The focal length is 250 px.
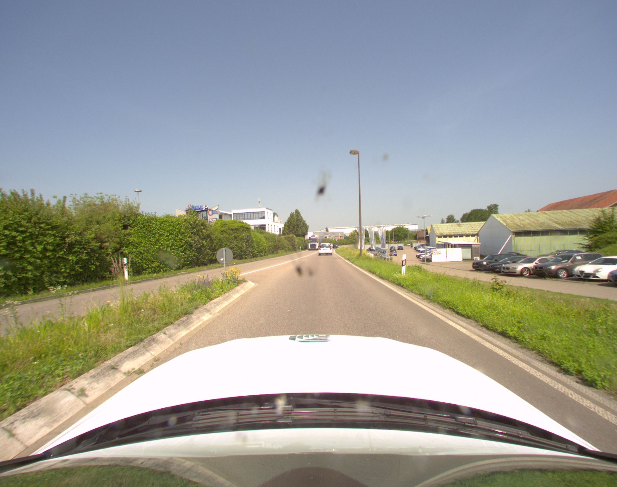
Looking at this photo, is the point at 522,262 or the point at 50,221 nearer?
the point at 50,221

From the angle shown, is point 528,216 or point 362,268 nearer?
point 362,268

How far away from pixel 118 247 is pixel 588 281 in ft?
90.5

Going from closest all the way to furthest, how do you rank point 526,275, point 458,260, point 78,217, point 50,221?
point 50,221 → point 78,217 → point 526,275 → point 458,260

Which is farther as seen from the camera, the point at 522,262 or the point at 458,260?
the point at 458,260

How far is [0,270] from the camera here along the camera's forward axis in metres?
7.77

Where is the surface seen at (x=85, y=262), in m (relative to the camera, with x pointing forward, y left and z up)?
(10.35, 9.20, -0.76)

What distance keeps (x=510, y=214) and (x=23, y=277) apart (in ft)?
187

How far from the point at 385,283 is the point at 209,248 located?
46.8 ft

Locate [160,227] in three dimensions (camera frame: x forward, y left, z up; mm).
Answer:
(14770, 8719, 933)

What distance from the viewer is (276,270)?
14.4 metres

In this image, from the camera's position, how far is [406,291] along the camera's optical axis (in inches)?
301

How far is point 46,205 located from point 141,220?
416 cm

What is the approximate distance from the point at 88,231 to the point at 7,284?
3304 mm

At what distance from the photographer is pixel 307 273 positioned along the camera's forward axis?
12604 mm

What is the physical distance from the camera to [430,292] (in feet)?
22.0

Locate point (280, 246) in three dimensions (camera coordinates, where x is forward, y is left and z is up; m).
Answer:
(42.93, 4.75, -0.52)

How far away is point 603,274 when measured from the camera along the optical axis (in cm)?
1569

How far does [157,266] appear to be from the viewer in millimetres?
14143

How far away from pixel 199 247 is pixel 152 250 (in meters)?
3.81

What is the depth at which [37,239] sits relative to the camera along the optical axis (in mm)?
8675

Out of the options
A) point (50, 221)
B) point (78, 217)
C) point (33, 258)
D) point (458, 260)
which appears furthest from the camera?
point (458, 260)

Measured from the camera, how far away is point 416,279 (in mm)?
8506
